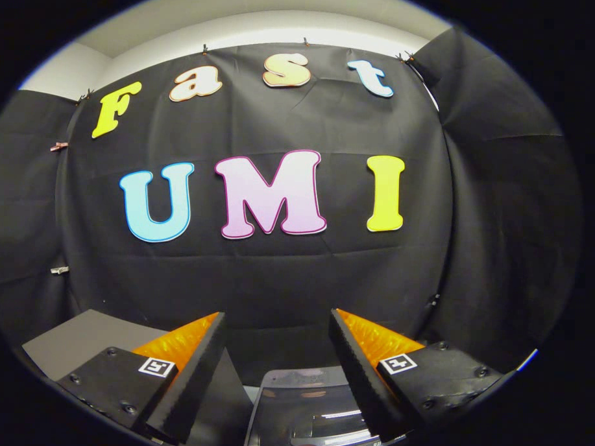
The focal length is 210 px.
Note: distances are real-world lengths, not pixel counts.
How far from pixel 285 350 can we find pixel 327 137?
873 mm

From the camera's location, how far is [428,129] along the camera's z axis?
0.618 meters

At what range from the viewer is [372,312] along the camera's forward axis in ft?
2.200

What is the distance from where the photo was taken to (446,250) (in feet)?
2.177

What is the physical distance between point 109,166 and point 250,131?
614 mm

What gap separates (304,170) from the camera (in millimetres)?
613

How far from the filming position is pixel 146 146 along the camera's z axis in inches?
23.00

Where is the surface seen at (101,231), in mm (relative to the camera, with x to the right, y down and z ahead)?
(-815, 30, 607)

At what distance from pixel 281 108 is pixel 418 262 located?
757 mm

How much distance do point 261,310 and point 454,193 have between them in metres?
0.867

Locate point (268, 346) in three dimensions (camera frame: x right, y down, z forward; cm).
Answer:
(-10.0, 53.5, 67.0)

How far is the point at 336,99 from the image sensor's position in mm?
596

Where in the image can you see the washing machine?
[307, 409]

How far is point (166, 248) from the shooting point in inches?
24.55

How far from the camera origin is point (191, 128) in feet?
1.929
